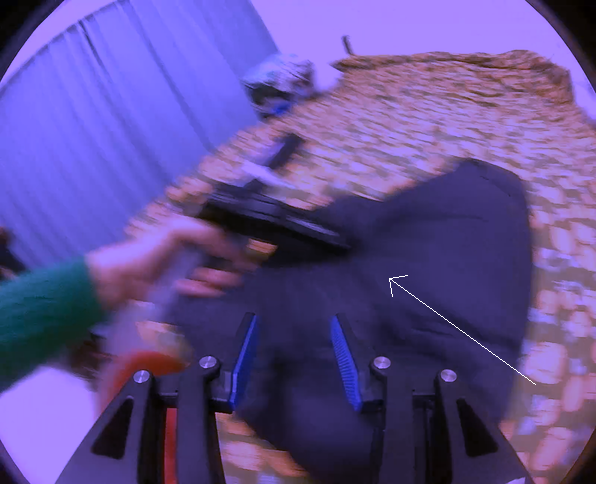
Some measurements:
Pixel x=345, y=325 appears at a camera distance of 10.2 centimeters.
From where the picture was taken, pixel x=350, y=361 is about 8.0 centimeters away.
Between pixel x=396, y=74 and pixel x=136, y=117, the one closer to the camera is pixel x=396, y=74.
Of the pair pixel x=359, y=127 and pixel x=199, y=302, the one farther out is pixel x=359, y=127.
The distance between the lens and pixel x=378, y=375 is 6.9 centimeters.
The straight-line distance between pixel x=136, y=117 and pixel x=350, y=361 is 178.5 centimeters.
